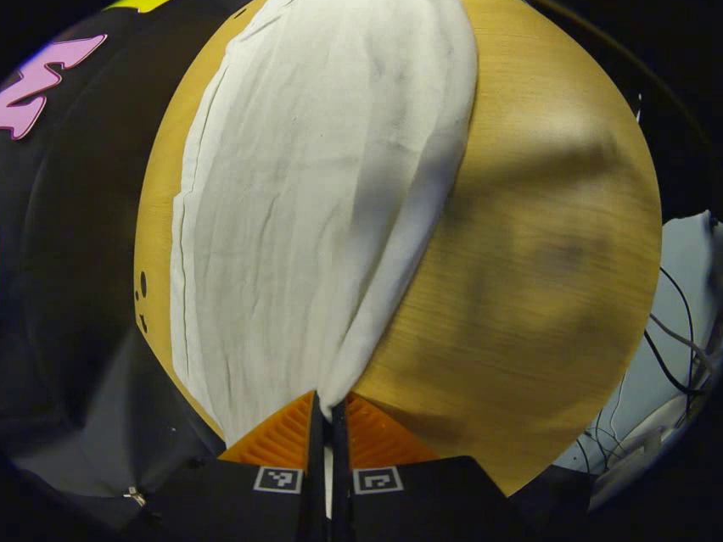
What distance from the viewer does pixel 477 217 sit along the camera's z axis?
107 mm

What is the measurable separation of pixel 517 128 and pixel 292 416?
0.18 m

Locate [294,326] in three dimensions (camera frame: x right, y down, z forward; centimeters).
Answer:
(-4.2, 4.0, 16.7)

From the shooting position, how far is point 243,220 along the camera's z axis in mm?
195

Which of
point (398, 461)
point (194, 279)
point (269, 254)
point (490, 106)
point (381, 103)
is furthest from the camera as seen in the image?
point (194, 279)

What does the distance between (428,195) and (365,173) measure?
3.8cm

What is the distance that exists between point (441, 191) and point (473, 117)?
0.05 meters

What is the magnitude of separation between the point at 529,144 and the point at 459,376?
121 millimetres

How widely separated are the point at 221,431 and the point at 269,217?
0.878 ft

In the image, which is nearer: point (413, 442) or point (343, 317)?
point (413, 442)

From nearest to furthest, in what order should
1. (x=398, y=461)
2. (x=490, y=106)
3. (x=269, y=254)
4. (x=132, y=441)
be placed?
(x=398, y=461), (x=490, y=106), (x=269, y=254), (x=132, y=441)

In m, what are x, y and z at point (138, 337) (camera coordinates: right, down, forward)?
(-0.540, 0.184, 0.481)

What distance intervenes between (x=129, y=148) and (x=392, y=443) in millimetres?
700

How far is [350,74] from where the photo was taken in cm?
13.7

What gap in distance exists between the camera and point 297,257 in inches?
6.50

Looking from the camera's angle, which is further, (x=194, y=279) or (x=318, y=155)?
(x=194, y=279)

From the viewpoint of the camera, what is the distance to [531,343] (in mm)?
95

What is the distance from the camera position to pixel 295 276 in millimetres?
166

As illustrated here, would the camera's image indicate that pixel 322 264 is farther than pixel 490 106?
Yes

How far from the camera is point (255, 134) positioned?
0.19 m

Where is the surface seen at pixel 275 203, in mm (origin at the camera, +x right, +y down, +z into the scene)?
(-58, -53, 175)

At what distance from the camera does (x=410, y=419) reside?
0.12 m

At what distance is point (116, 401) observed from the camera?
35.0 centimetres
